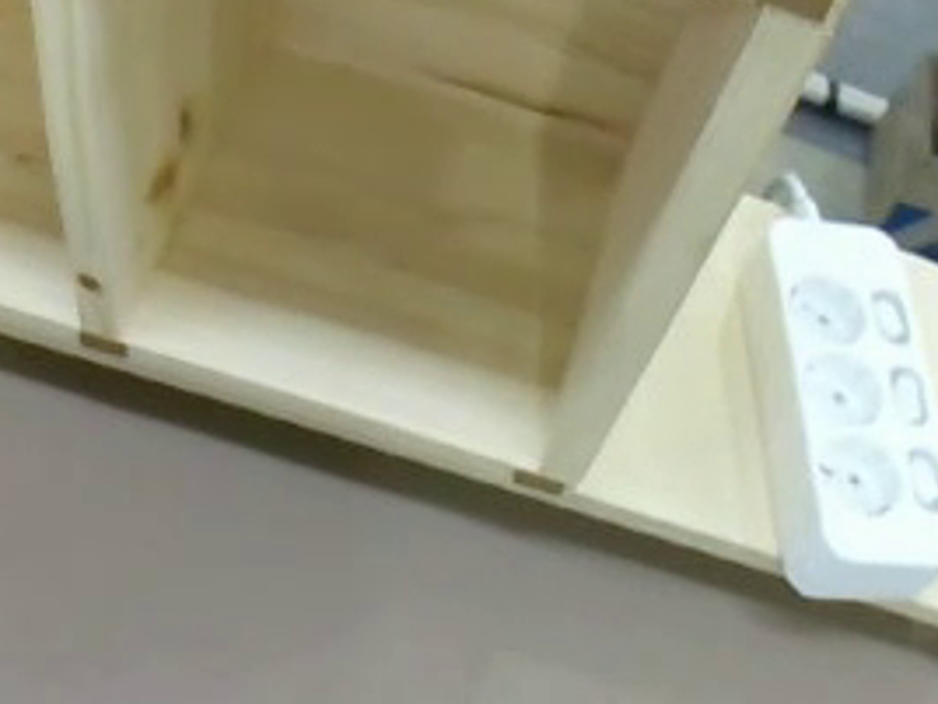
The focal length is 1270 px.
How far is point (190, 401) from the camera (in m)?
0.570
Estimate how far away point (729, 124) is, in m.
0.322
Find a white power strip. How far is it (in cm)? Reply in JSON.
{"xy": [855, 390], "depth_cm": 53.9}
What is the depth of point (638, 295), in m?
0.397
